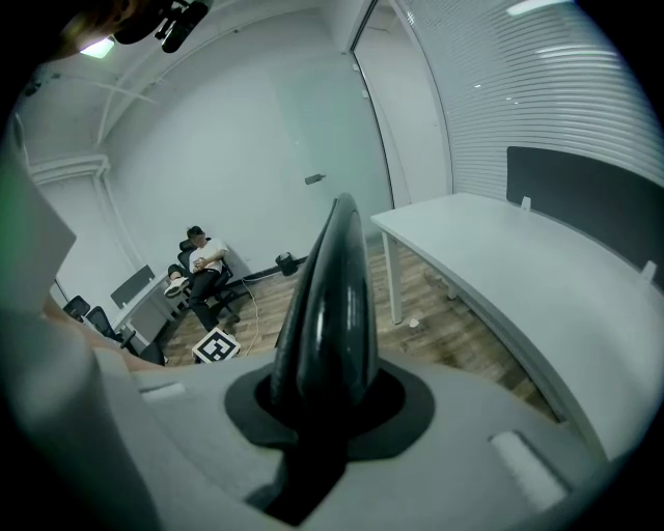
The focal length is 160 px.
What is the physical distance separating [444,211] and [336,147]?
136.6cm

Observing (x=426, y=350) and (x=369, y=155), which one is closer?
(x=426, y=350)

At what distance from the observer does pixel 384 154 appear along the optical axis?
143.8 cm

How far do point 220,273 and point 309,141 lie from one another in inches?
66.18

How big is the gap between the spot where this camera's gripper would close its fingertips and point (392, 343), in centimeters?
100.6

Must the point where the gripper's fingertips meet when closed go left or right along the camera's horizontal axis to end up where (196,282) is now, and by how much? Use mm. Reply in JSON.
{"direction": "left", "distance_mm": 1316}

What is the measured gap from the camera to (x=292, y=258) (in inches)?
80.85

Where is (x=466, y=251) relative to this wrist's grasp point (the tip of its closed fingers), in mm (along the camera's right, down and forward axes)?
(338, -88, 213)

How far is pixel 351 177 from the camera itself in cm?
155.0

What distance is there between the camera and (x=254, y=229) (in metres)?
1.84

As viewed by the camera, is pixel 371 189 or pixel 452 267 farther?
pixel 371 189

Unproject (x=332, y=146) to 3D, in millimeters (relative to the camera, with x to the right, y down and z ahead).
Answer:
(-6, -1225, 1385)

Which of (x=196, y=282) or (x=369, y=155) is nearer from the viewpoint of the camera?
(x=196, y=282)

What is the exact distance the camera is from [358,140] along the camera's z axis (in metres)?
1.36

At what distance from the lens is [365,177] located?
155.6cm

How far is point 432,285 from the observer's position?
119.8cm

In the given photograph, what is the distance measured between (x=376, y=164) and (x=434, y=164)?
61.3cm

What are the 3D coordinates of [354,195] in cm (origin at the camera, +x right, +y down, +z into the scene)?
(23.5, -78.0, 164.5)

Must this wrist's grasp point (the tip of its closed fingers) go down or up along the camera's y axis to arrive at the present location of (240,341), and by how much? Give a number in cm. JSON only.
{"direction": "down", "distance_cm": 66.0}

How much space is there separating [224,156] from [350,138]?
142.5 centimetres

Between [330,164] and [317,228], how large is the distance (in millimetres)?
767

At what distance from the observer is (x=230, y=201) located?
5.348 ft

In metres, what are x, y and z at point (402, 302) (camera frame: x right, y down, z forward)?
(0.546, 0.293, 1.163)

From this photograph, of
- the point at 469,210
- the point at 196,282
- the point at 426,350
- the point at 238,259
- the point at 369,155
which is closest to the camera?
the point at 469,210

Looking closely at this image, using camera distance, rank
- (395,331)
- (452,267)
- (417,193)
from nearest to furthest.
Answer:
1. (452,267)
2. (395,331)
3. (417,193)

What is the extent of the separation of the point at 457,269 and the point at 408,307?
928 millimetres

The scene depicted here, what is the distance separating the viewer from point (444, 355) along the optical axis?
73.1 cm
